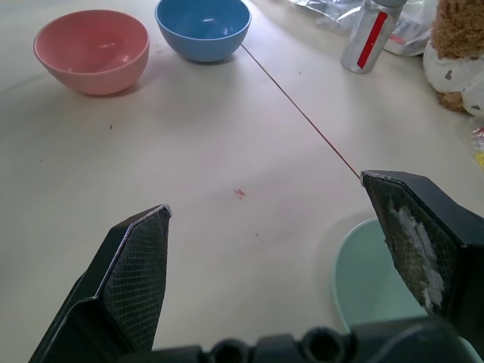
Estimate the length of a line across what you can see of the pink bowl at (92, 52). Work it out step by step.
True size ~ 12.7 cm
Endpoints: (34, 52), (148, 52)
Apparent size = 148 - 34 = 114 px
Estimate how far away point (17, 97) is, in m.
0.332
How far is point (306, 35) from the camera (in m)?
0.484
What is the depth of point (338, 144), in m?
0.371
